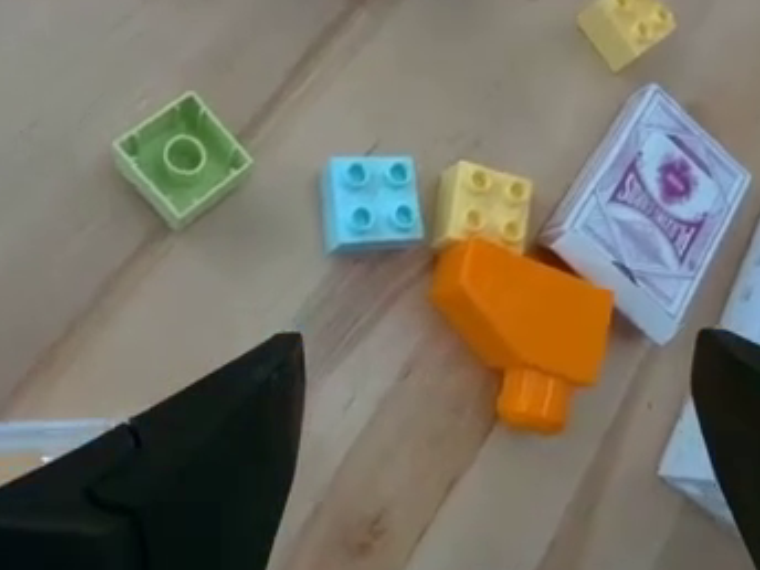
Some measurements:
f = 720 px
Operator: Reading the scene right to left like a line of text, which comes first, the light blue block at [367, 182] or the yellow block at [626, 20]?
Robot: the yellow block
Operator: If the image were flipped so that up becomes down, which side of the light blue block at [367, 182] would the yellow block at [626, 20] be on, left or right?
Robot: right
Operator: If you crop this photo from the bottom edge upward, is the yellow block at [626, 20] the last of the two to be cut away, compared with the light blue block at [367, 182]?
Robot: yes
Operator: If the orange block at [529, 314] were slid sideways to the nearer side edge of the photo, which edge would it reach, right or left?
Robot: right
